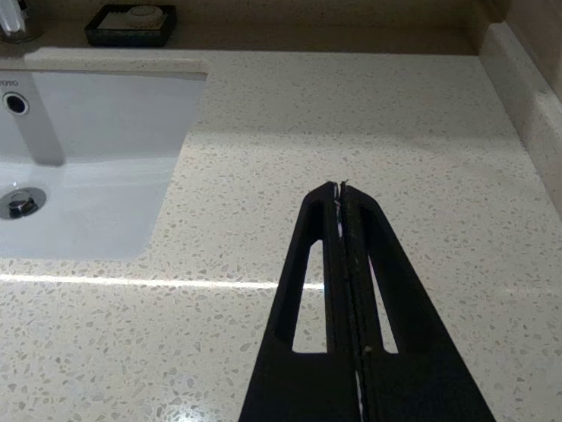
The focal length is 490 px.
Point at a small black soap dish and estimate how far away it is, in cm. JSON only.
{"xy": [134, 25], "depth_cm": 56.4}
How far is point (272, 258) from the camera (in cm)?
32.3
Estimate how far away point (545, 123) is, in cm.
38.1
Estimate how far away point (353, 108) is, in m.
0.460
